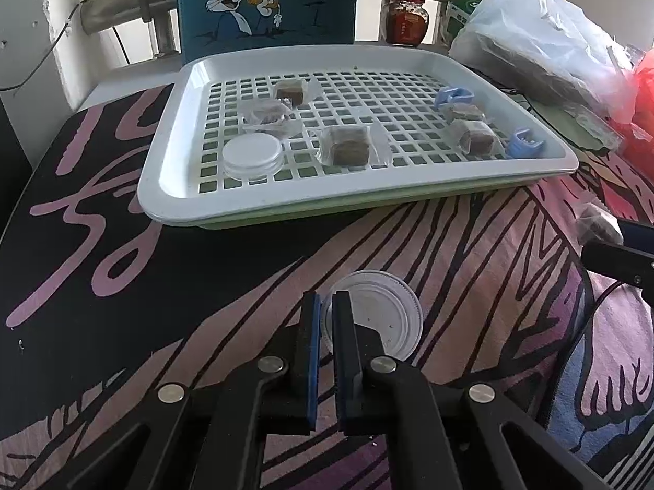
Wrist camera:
check: width of the round white lid located at x=249, y=156 < 2.1 centimeters?
no

Order the white slotted tray located at x=368, y=83 and the round white lid located at x=249, y=156 by distance to the camera: which is closest? Reply in plain English.
Out of the white slotted tray located at x=368, y=83 and the round white lid located at x=249, y=156, closest to the camera is the round white lid.

